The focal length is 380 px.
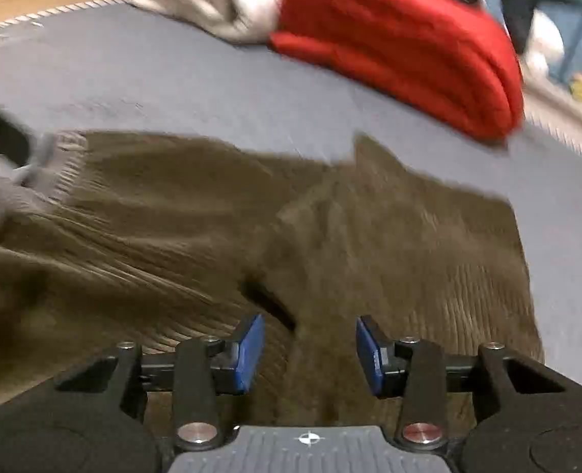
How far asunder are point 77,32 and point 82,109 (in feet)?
1.57

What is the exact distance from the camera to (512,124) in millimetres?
702

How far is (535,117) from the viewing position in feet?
3.51

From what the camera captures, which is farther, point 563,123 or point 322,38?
point 563,123

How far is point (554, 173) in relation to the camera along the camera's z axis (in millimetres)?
743

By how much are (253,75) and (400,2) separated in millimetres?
340

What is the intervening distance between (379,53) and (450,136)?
0.25 metres

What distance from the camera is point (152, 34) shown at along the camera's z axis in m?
0.81

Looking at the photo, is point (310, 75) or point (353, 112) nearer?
point (353, 112)

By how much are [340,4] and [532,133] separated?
70.4 centimetres

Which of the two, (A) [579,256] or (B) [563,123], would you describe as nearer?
(A) [579,256]

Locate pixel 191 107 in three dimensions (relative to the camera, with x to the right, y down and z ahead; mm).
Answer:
(-151, -194, 538)

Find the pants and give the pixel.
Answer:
(365, 238)

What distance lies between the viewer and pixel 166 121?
48.9 cm

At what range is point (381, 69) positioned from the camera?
0.78m

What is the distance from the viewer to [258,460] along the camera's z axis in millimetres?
52

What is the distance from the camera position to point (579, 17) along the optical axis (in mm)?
1203

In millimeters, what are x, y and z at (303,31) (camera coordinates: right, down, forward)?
(24, -491, 821)

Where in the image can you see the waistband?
(9,187)
